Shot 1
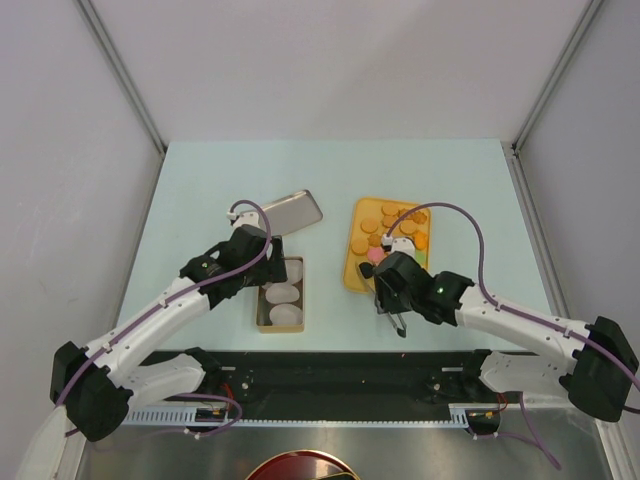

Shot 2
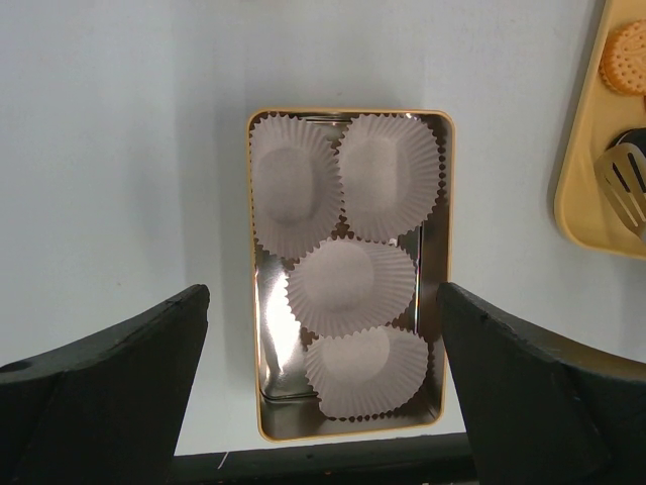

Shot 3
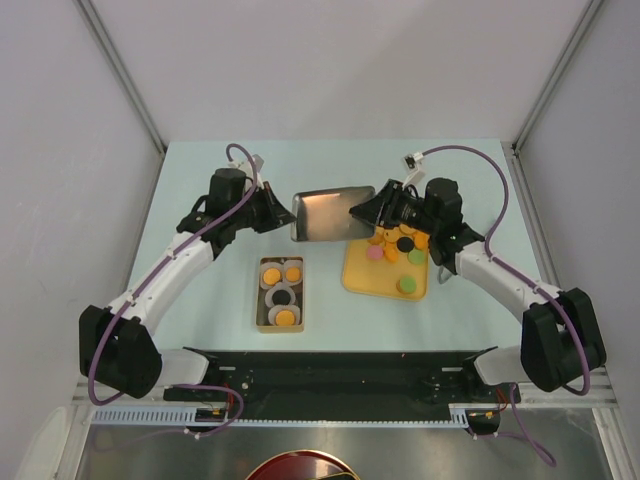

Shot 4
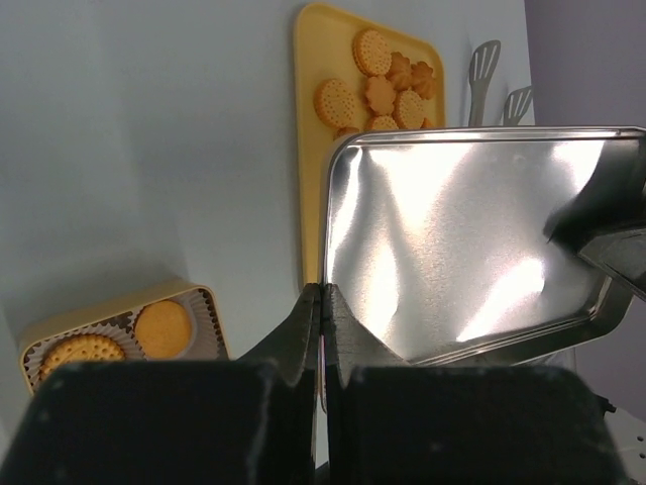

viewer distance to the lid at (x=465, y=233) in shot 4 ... 176 mm
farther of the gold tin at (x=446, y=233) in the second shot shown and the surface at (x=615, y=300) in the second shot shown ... the surface at (x=615, y=300) in the second shot shown
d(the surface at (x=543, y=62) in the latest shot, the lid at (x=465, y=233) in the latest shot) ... 685 mm
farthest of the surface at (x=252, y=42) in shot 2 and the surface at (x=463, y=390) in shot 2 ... the surface at (x=252, y=42) in shot 2
